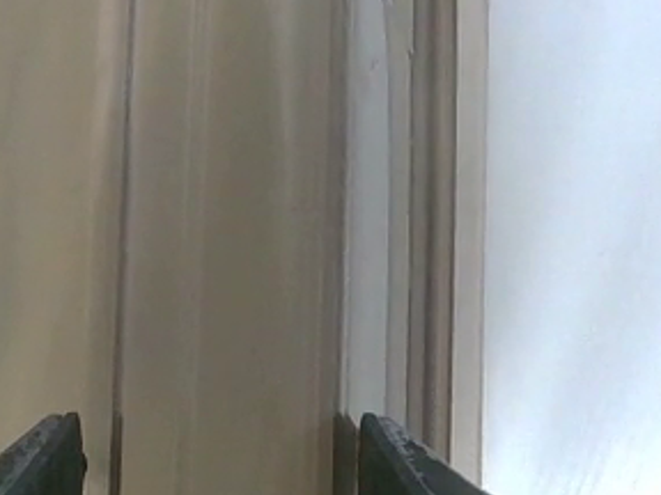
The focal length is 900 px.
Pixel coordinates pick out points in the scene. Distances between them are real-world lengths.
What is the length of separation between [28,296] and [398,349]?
0.302 feet

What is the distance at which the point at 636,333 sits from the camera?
0.323 m

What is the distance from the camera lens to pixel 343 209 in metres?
0.151

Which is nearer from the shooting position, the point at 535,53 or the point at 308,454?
the point at 308,454

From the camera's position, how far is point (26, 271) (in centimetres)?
19.6

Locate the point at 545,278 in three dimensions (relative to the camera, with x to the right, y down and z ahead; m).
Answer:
(0.075, 0.012, 0.331)

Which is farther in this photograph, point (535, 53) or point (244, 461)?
point (535, 53)

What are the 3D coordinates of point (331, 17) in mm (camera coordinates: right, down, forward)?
(0, -38, 155)

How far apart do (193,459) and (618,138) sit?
0.237 m

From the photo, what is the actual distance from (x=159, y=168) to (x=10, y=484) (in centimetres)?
6.5

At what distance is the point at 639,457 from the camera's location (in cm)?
31.8

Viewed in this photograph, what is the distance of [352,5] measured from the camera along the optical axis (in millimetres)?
156

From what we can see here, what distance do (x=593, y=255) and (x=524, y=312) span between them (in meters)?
0.031

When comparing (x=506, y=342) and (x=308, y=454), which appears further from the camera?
(x=506, y=342)

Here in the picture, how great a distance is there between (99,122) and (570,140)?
195mm

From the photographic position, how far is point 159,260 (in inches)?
5.85

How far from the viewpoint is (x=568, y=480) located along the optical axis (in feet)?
1.053

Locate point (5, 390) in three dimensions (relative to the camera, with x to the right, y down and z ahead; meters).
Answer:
(-0.073, 0.032, 0.194)

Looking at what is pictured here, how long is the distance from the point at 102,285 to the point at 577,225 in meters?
0.197

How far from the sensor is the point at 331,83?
0.153 metres

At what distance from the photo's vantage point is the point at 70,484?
4.94 inches
